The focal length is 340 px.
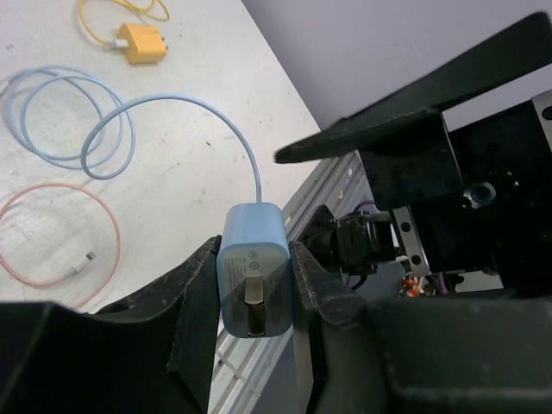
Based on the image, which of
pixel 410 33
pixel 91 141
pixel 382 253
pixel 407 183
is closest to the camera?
pixel 407 183

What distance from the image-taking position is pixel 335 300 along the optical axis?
0.256 feet

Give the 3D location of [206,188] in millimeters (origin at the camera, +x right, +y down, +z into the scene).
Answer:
(-85, -29, 457)

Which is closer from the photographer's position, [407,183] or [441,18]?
[407,183]

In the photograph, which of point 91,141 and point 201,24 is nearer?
point 91,141

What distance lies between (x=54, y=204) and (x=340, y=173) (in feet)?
1.716

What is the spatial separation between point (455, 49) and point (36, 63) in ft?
1.946

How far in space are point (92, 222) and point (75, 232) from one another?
19 mm

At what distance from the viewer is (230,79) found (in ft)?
1.774

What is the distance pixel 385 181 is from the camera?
19.5cm

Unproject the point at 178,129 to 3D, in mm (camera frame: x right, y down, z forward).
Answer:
(-121, -106, 447)

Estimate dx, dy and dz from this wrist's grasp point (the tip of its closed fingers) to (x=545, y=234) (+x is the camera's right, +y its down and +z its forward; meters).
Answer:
(0.132, -0.006, 0.005)

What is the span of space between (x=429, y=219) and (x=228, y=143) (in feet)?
1.189

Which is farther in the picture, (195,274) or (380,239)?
(380,239)

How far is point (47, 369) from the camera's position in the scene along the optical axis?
0.031 meters

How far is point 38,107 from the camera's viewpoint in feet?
1.099

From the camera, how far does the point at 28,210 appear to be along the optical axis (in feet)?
1.012

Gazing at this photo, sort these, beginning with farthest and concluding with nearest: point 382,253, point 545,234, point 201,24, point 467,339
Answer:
point 201,24, point 382,253, point 545,234, point 467,339

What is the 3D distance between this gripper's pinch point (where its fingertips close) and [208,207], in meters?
0.312

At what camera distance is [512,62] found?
0.442 ft

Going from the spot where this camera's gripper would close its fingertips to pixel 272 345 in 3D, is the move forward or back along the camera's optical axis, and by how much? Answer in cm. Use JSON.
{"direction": "back", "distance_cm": 10.3}

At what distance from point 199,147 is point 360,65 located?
1.181 ft

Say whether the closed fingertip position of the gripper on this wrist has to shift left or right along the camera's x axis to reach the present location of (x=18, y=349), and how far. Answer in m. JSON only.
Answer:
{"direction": "left", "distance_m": 0.018}

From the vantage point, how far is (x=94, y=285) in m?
0.332

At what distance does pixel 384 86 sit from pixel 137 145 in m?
0.463

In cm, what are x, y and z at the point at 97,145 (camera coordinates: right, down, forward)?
(-18.8, -7.1, 36.7)

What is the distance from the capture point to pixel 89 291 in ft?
1.074
